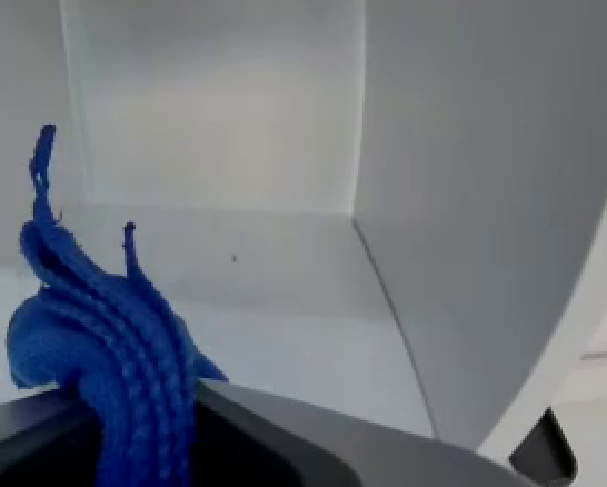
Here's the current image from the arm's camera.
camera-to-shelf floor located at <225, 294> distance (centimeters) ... 20
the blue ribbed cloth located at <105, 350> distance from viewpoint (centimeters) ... 8
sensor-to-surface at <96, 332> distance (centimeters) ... 8
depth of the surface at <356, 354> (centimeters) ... 17
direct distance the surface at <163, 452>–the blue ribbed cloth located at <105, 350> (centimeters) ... 3
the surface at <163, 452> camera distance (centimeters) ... 8
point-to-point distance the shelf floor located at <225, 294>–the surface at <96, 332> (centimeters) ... 12
